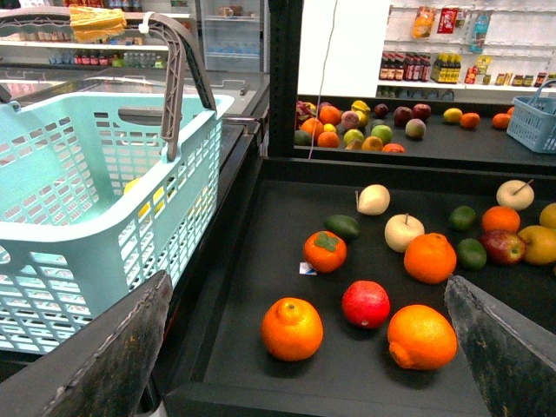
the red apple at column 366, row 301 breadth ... 3.1 in
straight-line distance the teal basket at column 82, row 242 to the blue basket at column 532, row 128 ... 64.8 in
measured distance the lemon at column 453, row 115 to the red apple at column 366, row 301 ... 55.7 in
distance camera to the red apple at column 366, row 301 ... 22.1 in
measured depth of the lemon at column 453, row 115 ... 64.4 in
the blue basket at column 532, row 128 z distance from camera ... 53.5 in
